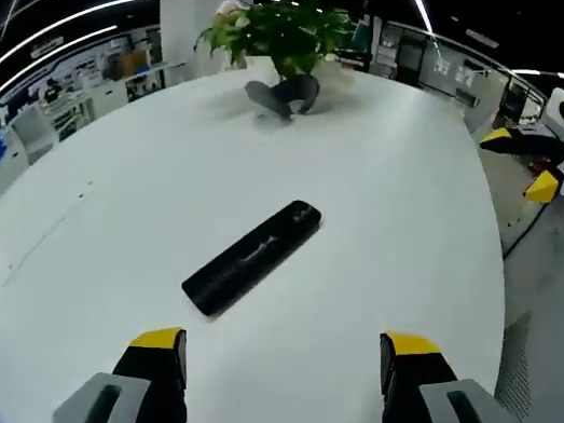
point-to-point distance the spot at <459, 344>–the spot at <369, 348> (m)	0.096
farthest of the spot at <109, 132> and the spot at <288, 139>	spot at <109, 132>
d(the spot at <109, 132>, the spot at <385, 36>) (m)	5.967
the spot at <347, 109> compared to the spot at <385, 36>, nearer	spot at <347, 109>
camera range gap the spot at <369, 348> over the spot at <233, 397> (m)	0.027
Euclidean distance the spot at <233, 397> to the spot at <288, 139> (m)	0.368
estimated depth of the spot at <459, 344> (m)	0.133
